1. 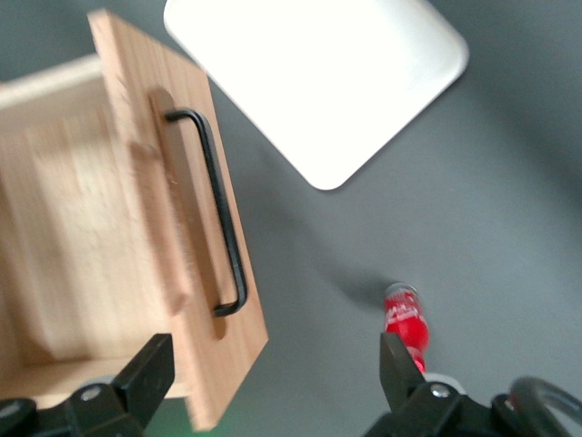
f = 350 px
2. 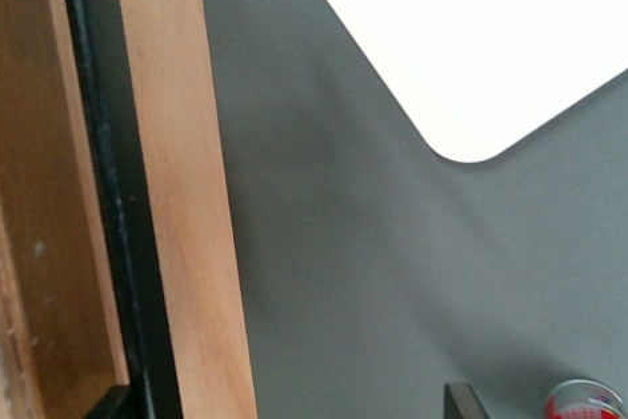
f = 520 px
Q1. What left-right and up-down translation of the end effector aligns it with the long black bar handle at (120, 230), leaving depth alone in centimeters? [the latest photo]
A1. left 4.3 cm and up 5.2 cm

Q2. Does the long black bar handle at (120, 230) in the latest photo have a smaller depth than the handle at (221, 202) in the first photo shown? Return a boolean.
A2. true

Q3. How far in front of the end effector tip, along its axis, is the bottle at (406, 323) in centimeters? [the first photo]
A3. 26.1 cm

